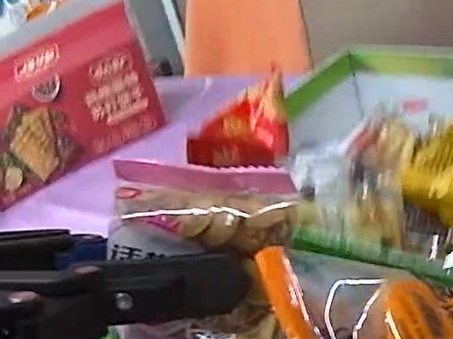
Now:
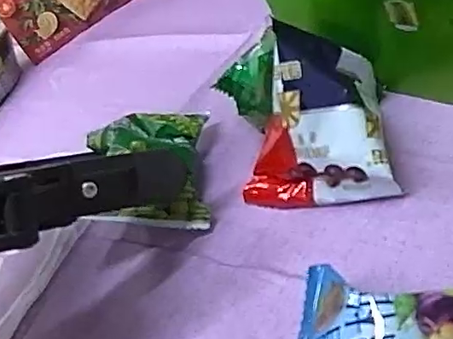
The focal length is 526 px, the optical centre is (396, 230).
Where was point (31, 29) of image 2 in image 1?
[1, 181]
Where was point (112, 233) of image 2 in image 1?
out of view
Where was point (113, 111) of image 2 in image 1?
hidden
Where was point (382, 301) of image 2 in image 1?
out of view
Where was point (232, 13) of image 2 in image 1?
hidden
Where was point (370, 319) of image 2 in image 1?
out of view
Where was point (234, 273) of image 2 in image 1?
out of view
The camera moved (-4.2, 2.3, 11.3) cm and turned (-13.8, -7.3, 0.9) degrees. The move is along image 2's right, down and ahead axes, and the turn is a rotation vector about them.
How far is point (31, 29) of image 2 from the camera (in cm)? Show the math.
Match in image 1: (1, 181)
Lens distortion: too large to triangulate
Depth ≈ 37.2 cm
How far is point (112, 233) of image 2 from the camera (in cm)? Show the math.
Match in image 1: out of view, so can't triangulate
Depth ≈ 20.6 cm
